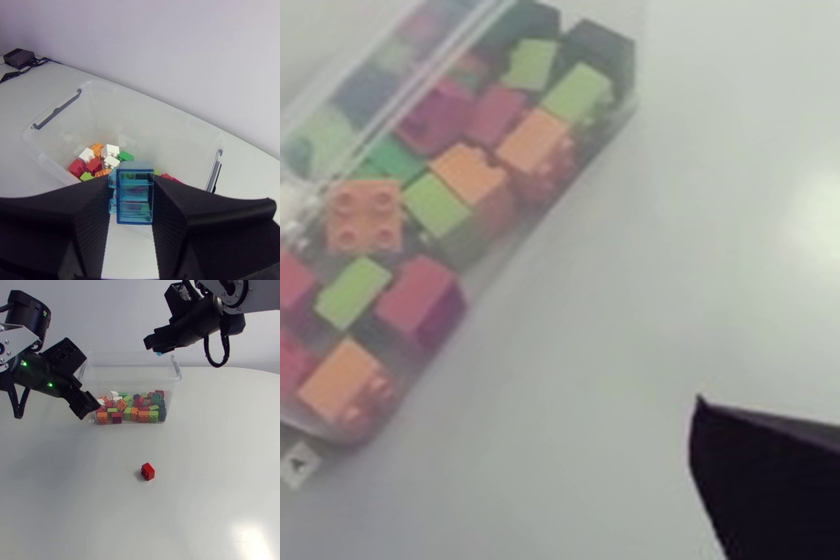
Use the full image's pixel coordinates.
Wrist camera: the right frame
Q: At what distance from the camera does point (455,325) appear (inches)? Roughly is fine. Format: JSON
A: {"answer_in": 12}
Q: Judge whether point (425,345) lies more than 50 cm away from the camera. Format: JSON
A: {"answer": false}
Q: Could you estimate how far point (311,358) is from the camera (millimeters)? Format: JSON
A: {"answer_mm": 232}
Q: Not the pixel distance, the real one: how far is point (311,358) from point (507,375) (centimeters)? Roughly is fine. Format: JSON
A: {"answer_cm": 10}
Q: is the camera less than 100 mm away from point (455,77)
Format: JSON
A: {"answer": false}
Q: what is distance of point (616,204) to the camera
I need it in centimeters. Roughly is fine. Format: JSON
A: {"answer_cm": 34}
